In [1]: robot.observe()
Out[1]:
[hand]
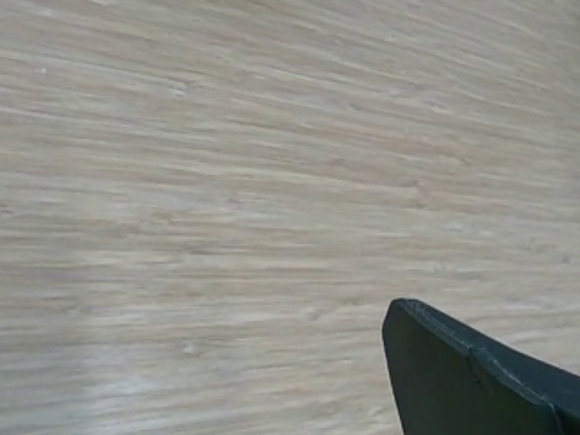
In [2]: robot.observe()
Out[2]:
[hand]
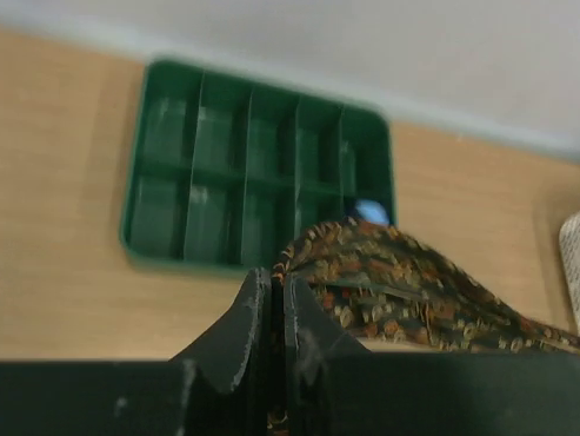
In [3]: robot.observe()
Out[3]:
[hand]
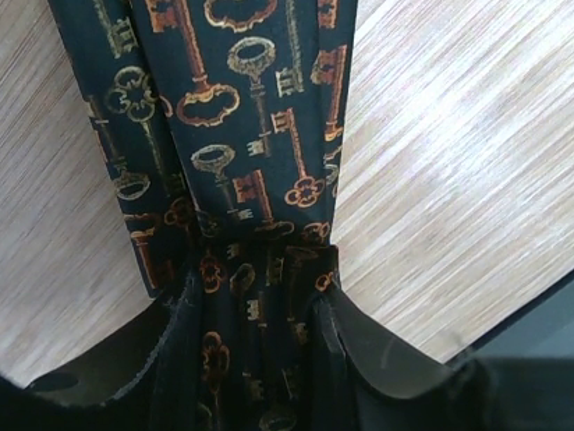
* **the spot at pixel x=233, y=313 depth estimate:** 0.12 m.
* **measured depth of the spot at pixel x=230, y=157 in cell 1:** 0.30 m.
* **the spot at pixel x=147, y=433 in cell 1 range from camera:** 0.24 m.
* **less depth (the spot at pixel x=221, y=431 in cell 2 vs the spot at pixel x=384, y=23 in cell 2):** The spot at pixel x=221, y=431 in cell 2.
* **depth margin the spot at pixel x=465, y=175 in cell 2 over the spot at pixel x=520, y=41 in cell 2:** 0.15 m.
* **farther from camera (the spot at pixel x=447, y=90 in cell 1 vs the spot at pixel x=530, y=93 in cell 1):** The spot at pixel x=530, y=93 in cell 1.
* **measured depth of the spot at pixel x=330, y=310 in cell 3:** 0.10 m.
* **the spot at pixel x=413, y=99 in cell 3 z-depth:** 0.14 m.
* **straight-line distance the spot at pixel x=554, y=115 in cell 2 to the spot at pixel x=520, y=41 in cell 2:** 0.21 m.
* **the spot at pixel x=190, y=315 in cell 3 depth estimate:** 0.10 m.
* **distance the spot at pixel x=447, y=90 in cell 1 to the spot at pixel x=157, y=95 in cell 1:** 0.21 m.
